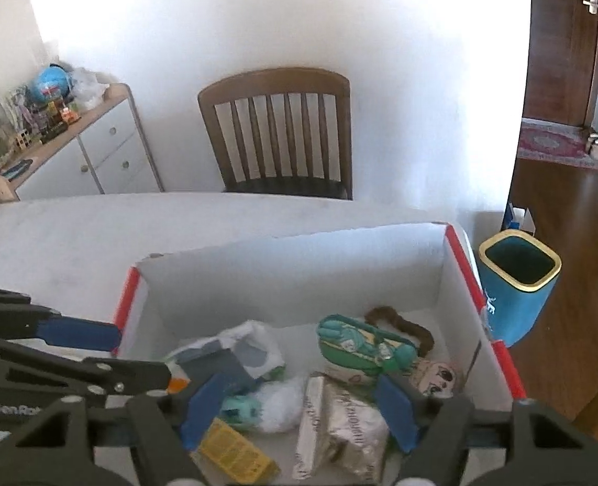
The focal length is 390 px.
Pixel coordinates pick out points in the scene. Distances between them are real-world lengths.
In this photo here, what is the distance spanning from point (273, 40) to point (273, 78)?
0.13 metres

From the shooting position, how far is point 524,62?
2.959ft

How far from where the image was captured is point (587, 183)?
1814 millimetres

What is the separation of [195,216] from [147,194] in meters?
0.14

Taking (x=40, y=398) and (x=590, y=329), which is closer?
(x=40, y=398)

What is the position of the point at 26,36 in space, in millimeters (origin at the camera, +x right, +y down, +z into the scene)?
(-1001, -806, 1035)

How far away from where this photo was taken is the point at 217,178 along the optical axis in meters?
1.43

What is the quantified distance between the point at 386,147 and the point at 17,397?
122.8 centimetres

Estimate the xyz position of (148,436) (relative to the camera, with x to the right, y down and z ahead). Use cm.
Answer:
(-3.1, 3.8, 6.7)

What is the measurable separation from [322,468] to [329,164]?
103.3cm

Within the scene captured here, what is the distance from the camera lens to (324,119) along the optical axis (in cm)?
111.6

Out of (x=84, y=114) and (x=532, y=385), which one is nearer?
(x=532, y=385)

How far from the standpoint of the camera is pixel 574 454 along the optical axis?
0.173 ft

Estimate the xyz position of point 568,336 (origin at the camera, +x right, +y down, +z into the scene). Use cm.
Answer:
(95.9, 30.5, 111.4)

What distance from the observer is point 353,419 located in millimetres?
255

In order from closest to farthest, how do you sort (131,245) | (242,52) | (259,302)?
(259,302)
(131,245)
(242,52)

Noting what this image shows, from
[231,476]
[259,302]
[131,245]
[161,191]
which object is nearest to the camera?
[231,476]

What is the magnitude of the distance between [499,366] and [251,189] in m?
1.09

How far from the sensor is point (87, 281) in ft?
1.62

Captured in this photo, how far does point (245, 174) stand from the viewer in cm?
127.7

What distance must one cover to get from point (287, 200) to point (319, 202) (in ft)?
0.16

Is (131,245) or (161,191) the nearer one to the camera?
(131,245)

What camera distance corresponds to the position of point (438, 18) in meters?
0.90
